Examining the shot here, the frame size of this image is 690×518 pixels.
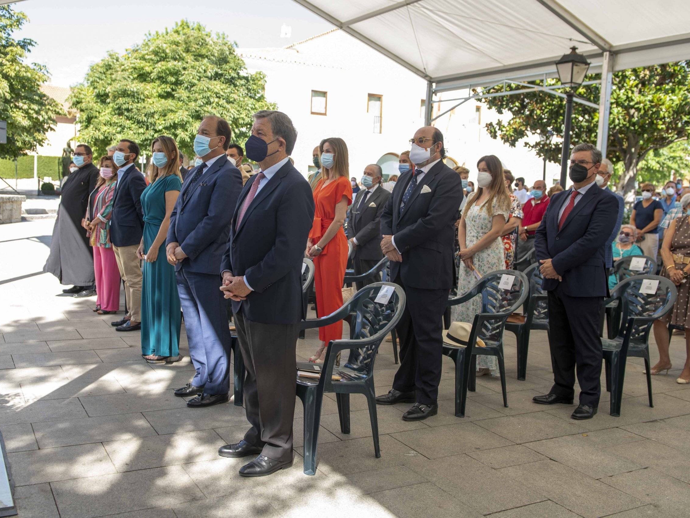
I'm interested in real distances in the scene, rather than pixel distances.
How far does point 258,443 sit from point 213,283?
1.30 meters

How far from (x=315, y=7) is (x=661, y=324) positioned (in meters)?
7.39

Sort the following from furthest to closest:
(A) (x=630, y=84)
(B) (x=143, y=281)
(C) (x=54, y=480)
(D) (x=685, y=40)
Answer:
1. (A) (x=630, y=84)
2. (D) (x=685, y=40)
3. (B) (x=143, y=281)
4. (C) (x=54, y=480)

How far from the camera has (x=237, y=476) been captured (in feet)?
11.9

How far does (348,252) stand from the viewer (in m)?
7.09

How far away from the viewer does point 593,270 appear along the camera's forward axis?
16.1 feet

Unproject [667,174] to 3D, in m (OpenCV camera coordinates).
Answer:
(22.70, -5.93, 47.33)

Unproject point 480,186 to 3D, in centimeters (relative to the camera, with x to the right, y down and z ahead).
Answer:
(123, -65, 611)

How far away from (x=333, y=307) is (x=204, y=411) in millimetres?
1672

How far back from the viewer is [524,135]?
24.7m

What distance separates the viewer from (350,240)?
7.27 meters

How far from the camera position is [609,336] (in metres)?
7.14

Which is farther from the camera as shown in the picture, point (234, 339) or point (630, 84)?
point (630, 84)

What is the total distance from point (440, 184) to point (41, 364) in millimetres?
3561

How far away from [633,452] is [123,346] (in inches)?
174

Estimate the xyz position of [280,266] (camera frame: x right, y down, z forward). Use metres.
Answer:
(-0.33, 0.04, 3.46)

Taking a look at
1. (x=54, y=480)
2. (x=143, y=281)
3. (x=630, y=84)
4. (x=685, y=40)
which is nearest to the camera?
(x=54, y=480)

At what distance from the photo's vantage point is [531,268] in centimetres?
648

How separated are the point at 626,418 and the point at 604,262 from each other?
3.82ft

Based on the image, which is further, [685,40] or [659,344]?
[685,40]

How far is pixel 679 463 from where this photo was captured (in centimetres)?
408

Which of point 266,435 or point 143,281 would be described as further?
point 143,281

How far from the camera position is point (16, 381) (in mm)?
5139
